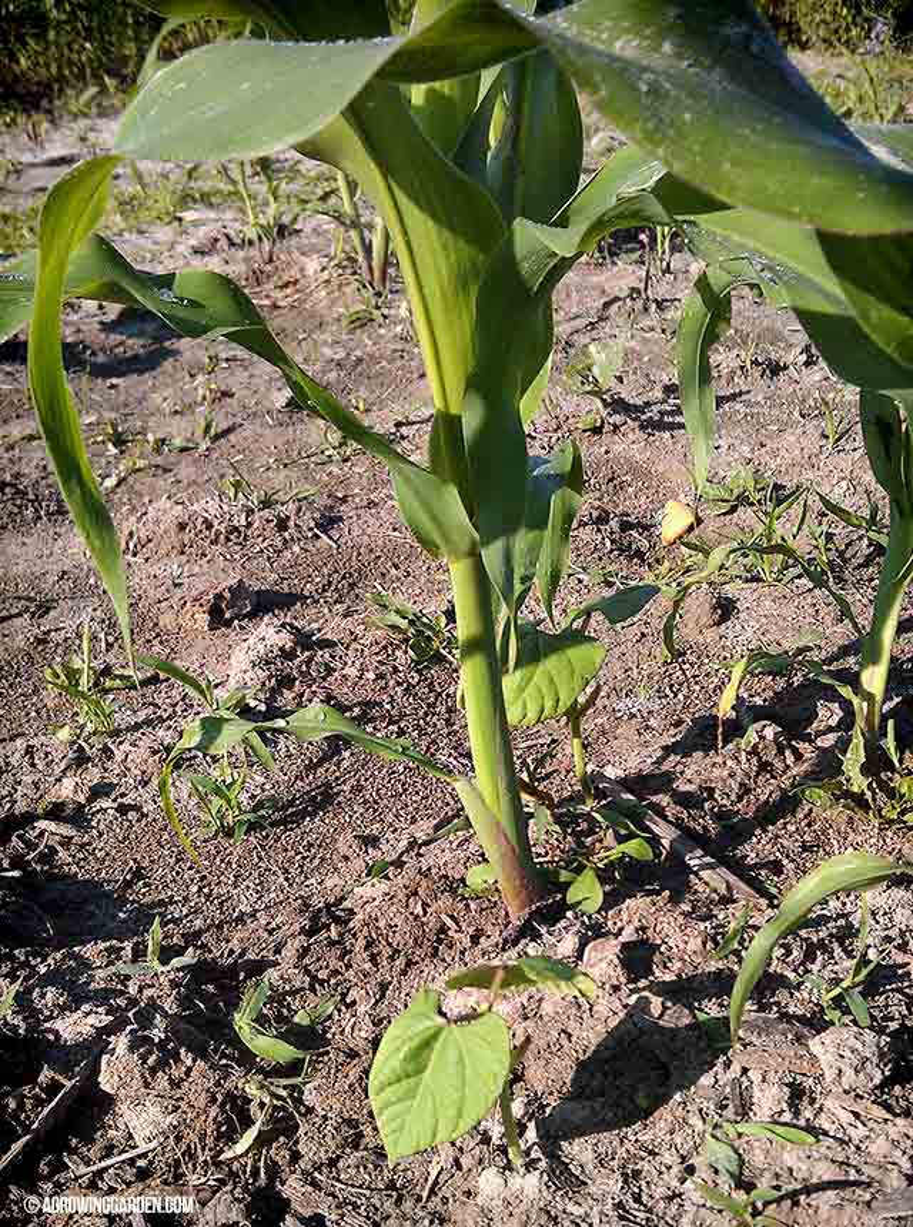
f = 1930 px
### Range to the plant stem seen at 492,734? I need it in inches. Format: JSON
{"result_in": 31.0}

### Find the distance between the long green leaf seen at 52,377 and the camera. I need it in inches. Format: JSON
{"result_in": 25.8}

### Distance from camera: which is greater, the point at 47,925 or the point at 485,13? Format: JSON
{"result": "point at 47,925"}

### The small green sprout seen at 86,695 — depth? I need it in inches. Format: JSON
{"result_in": 38.9}

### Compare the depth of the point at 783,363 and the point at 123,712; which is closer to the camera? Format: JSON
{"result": "point at 123,712"}

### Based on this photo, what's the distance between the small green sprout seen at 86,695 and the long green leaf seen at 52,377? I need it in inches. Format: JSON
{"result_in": 14.1}

